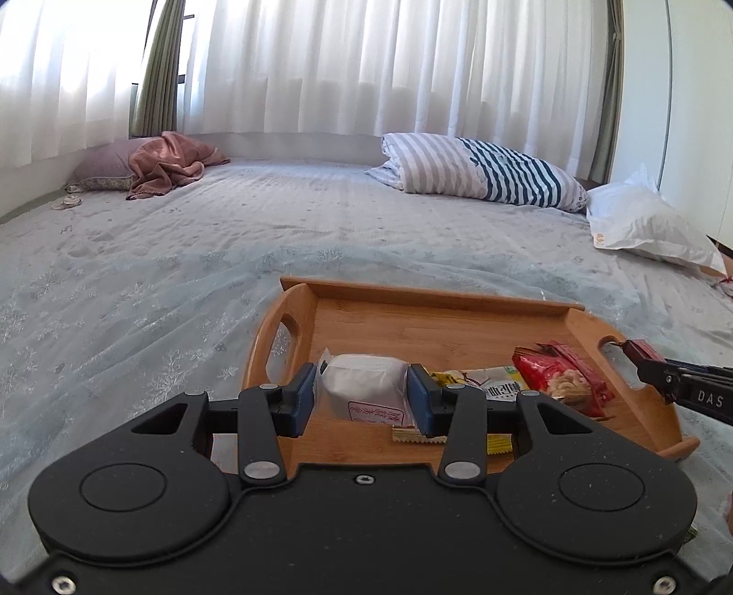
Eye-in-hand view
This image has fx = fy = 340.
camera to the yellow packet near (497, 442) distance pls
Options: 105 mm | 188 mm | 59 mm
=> 188 mm
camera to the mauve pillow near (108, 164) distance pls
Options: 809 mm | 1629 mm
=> 809 mm
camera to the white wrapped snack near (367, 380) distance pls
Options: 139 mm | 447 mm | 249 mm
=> 139 mm
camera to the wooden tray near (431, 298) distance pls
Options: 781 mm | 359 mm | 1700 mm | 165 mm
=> 359 mm
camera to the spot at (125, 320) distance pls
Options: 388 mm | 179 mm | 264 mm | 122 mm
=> 264 mm
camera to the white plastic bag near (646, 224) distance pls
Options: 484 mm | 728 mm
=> 728 mm
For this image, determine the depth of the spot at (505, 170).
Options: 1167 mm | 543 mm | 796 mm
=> 1167 mm
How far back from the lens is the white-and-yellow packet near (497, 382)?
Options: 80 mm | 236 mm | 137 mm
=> 236 mm
